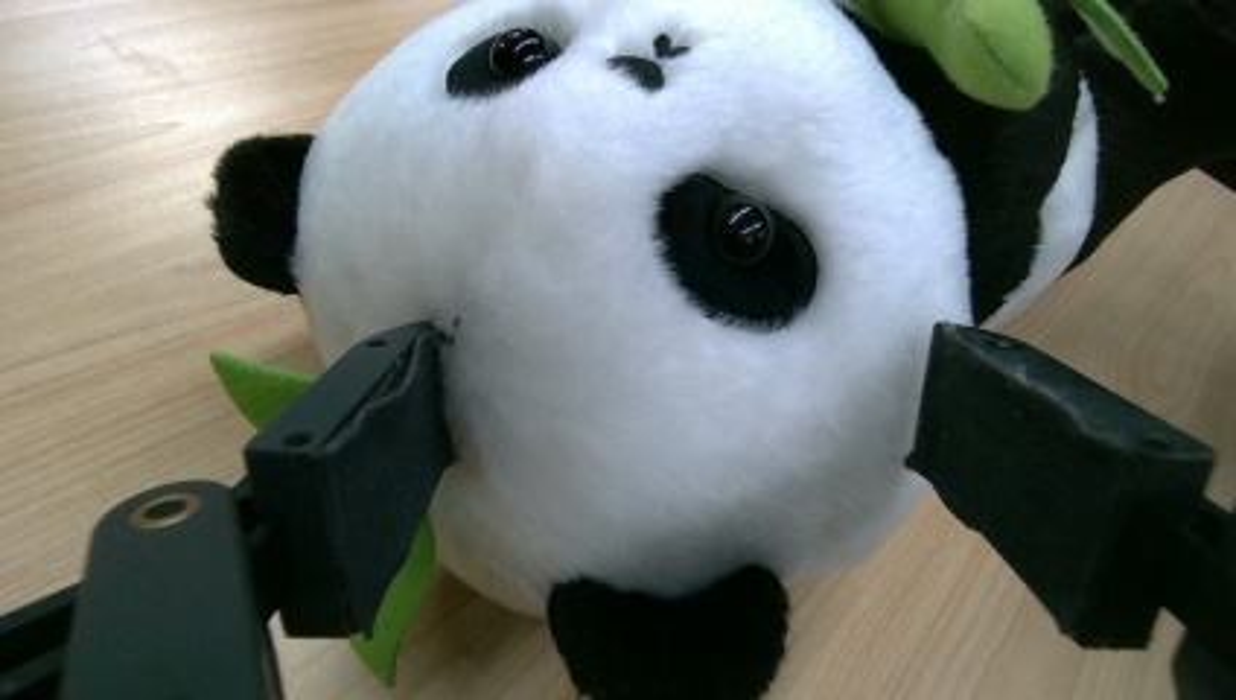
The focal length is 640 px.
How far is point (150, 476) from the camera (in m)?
0.137
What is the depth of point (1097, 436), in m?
0.063
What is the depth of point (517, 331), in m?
0.102
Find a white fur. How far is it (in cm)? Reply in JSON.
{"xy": [683, 444], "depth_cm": 9.8}
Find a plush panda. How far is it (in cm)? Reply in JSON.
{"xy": [689, 193], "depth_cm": 9.8}
